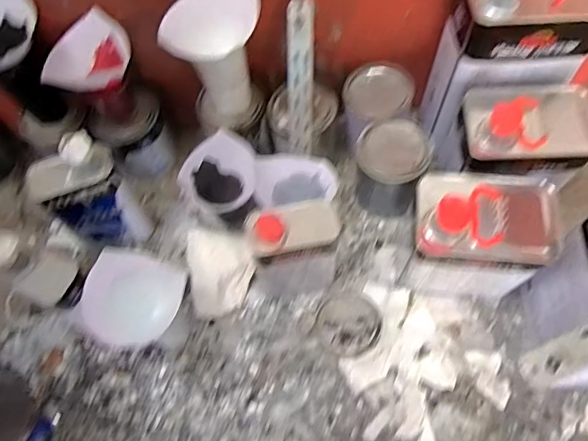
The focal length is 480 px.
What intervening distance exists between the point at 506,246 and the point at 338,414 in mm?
314

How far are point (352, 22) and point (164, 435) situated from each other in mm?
635

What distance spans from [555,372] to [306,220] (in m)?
0.306

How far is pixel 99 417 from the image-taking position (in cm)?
67.1

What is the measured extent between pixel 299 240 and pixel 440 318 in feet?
0.876

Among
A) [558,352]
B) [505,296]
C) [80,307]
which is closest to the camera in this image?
[558,352]

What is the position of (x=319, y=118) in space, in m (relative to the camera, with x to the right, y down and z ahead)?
(0.038, -0.154, 0.730)

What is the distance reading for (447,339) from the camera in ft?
2.282

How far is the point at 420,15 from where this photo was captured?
0.695m

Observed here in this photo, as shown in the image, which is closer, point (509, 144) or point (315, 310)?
point (509, 144)

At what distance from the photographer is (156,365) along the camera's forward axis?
0.697 metres

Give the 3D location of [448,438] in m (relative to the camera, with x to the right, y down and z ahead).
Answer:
(0.207, 0.293, 0.647)

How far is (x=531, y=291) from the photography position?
2.236ft

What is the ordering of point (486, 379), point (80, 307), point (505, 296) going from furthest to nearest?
point (505, 296) > point (486, 379) > point (80, 307)

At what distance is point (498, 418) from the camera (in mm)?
653

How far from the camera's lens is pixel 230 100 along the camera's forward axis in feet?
2.317

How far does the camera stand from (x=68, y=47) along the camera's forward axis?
0.667 m

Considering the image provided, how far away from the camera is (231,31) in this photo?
0.601m

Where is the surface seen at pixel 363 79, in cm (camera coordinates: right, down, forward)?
(11.0, -22.4, 76.4)

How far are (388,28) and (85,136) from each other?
451 millimetres

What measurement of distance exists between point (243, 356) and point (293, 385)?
82mm

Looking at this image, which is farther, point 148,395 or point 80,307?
point 148,395
